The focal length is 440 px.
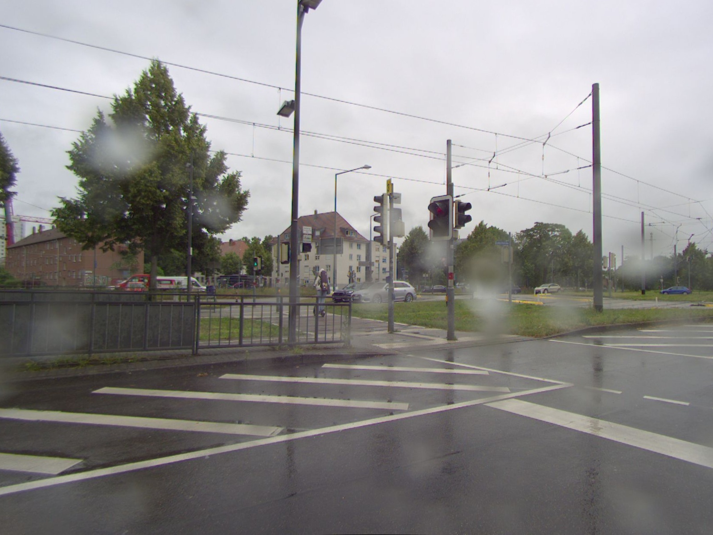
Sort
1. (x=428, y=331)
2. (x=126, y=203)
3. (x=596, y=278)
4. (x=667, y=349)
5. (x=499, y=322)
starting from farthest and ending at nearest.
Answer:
(x=126, y=203)
(x=596, y=278)
(x=499, y=322)
(x=428, y=331)
(x=667, y=349)

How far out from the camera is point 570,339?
31.3 feet

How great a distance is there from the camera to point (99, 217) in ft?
90.4

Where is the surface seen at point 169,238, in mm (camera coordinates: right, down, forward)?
(-13337, -1988, 32123)

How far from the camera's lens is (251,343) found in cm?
807

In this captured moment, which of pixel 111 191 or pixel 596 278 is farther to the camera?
pixel 111 191

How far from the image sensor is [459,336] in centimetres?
988

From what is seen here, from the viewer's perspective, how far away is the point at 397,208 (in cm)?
1265

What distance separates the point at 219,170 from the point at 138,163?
6753 millimetres

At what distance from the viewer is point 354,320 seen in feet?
47.1

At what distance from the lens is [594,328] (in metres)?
11.2

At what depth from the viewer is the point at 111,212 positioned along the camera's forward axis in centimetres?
2646

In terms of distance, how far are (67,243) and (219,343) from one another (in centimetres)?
8639

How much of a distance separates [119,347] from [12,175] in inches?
1030

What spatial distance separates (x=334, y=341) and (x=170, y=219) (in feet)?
72.4

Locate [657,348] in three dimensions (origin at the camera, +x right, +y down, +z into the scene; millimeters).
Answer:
(5818, 1505, 8203)

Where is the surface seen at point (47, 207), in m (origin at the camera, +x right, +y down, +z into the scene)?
(-17.80, -3.31, 26.28)

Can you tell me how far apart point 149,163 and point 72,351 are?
20.3 meters

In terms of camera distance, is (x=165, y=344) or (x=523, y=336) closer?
(x=165, y=344)

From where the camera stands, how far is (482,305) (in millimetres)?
21455

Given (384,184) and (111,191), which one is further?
(111,191)

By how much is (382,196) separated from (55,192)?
23.9m

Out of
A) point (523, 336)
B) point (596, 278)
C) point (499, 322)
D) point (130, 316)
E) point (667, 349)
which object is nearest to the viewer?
point (130, 316)
